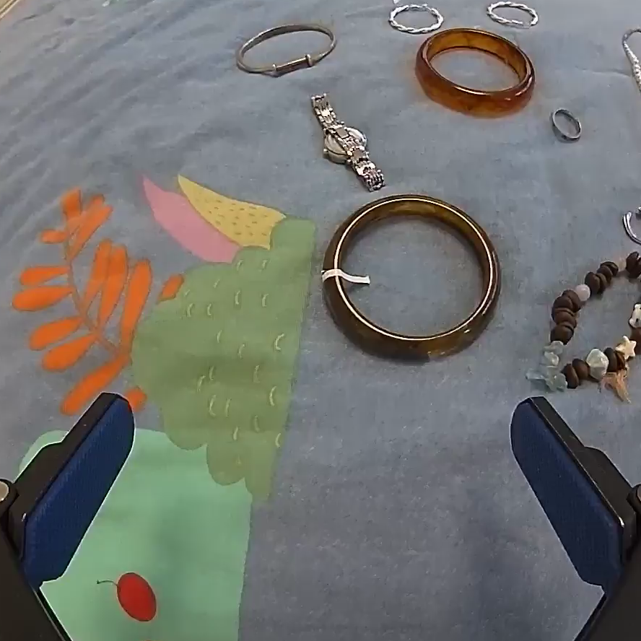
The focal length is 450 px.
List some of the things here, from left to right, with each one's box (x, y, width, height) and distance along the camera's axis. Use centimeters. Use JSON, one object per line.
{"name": "amber bangle", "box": [323, 195, 177, 166], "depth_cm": 17.4}
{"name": "amber bangle", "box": [415, 28, 120, 89], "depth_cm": 23.4}

